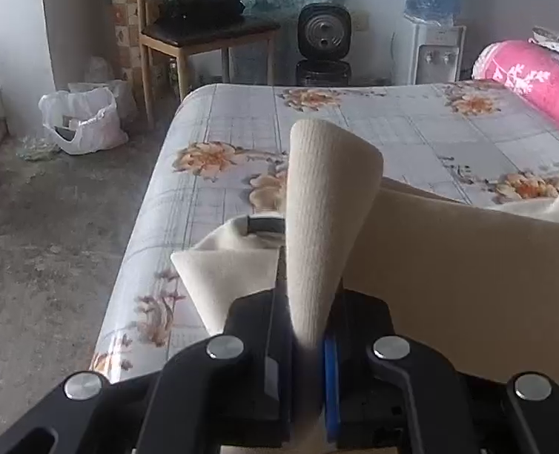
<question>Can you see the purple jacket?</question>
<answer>No</answer>
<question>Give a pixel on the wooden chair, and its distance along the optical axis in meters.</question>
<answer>x=246, y=30, 1.4 meters</answer>
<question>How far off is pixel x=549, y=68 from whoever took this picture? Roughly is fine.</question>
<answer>0.7 meters</answer>
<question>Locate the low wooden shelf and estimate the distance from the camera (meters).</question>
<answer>No low wooden shelf in this image</answer>
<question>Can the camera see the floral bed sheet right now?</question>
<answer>Yes</answer>
